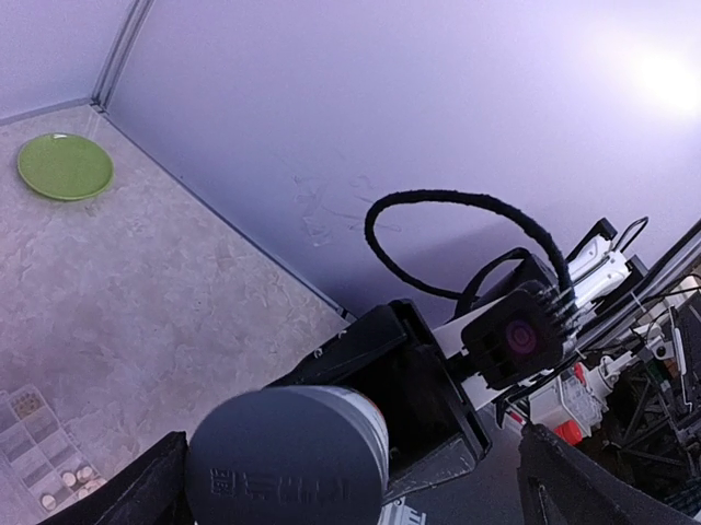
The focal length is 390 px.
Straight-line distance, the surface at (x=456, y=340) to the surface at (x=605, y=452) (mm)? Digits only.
3419
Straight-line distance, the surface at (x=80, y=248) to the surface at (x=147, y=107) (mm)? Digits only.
373
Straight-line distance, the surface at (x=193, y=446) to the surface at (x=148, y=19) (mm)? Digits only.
758
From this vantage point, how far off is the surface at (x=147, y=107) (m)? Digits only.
0.627
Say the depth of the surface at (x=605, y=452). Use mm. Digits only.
2469
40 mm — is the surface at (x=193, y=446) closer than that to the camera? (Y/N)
N
